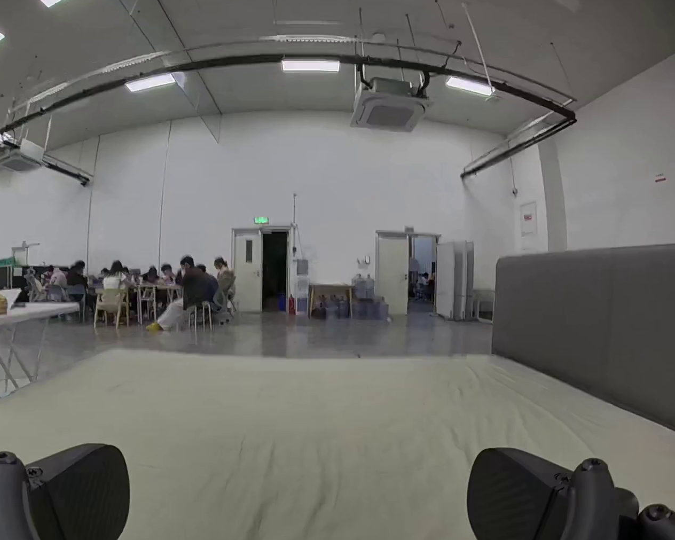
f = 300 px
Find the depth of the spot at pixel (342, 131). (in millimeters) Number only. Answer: 7555
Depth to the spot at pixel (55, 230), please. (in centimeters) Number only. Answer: 629.7
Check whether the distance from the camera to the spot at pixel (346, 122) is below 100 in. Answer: No
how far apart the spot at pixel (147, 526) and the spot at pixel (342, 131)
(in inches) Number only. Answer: 328.6
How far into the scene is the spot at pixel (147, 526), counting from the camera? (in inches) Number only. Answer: 10.4
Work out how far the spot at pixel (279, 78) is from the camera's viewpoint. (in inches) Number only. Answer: 234.5
